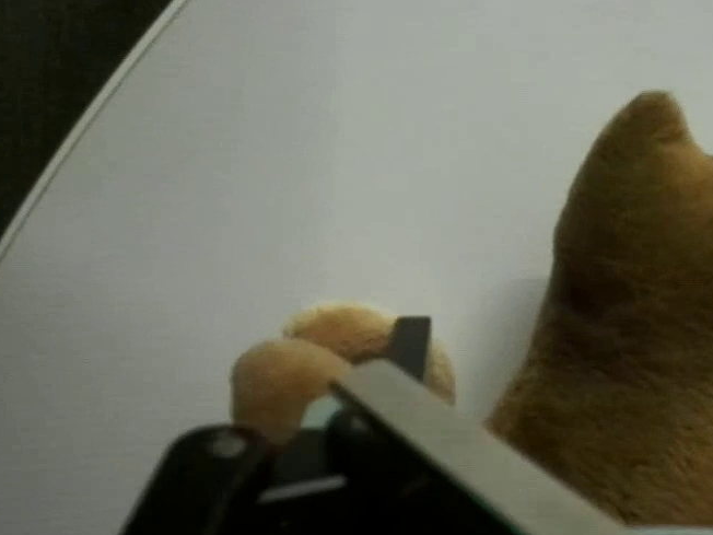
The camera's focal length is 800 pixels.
Would you say the soft brown plush animal located at column 668, row 335 lies more than 6.2 cm from where the camera is?
yep
Pick the farther one: the spot at column 701, row 406 or the spot at column 296, row 90. Use a full sentence.
Of the spot at column 701, row 406 and the spot at column 296, row 90, the one with the larger depth is the spot at column 296, row 90.
Work out how far the soft brown plush animal located at column 668, row 335 is from the spot at column 605, row 263. Measure in centimetres. Use a full sentence.
The soft brown plush animal located at column 668, row 335 and the spot at column 605, row 263 are 1.7 cm apart.
Could you estimate how far the spot at column 549, row 82 is from the camera, in centimetres? Use a full sentence.
The estimated depth of the spot at column 549, row 82 from the camera is 17.2 cm.
How far back from the lens is the spot at column 348, row 298, in centimetres? Use a full sentence.
From the viewpoint of this photo, the spot at column 348, row 298 is 19.1 cm away.
Please report the distance between the lens and the spot at column 182, row 131. Measure in centimetres. Use a full sentence.
The scene depth at the spot at column 182, row 131 is 18.6 cm.
I'd like to know the distance between the spot at column 701, row 406 and the spot at column 549, row 82. Measure in centimetres. Use a full sentence.
A string stretched from the spot at column 701, row 406 to the spot at column 549, row 82 would measure 7.8 cm.
Could you estimate how far the spot at column 326, row 208 is from the camera, in centimetres? Use a full sentence.
The scene depth at the spot at column 326, row 208 is 18.6 cm.
